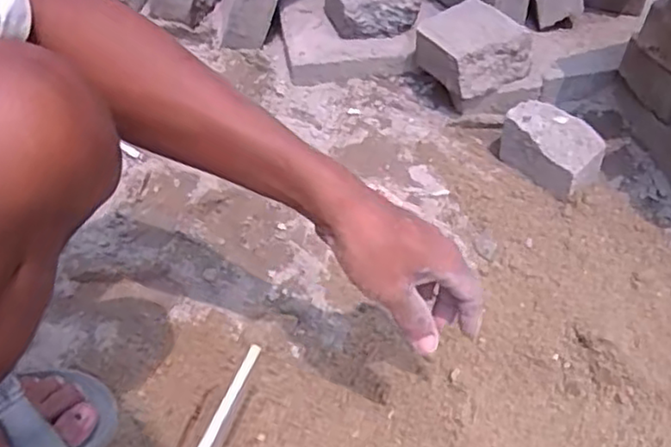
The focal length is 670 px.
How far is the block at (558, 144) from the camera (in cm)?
80.6
